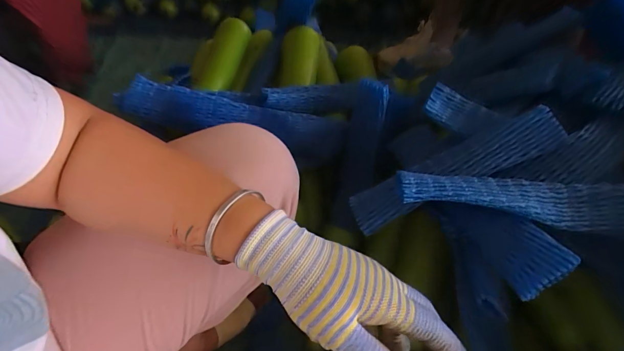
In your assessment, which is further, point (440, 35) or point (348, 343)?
point (440, 35)

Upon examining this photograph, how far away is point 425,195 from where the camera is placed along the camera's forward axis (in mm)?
312

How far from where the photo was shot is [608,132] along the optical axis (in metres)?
0.354

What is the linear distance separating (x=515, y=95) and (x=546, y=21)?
0.178 meters

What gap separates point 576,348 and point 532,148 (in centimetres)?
23.1

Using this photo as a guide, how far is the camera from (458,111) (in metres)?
0.402

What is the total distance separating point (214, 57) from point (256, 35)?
0.310 feet

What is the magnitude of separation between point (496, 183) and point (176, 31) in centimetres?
112.2

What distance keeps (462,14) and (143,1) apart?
94.8 centimetres

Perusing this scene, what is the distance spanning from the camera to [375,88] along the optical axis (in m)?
0.420

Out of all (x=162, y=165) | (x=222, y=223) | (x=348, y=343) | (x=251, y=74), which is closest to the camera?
(x=348, y=343)

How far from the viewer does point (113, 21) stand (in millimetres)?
1109

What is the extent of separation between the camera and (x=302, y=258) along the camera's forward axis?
0.729ft

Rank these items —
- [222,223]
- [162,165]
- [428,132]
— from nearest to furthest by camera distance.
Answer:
[222,223] < [162,165] < [428,132]

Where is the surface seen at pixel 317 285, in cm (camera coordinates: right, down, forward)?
(0.4, 7.3, 21.3)

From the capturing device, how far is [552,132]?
0.349 m

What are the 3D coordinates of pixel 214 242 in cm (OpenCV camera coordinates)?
(-7.2, 4.9, 23.6)

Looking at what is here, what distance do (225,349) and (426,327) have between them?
1.492ft

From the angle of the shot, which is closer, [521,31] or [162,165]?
[162,165]

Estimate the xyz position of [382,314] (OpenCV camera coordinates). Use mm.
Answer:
(47, 94, 216)

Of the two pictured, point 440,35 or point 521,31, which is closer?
point 521,31

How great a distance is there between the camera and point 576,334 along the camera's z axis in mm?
363

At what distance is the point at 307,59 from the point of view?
0.617 meters
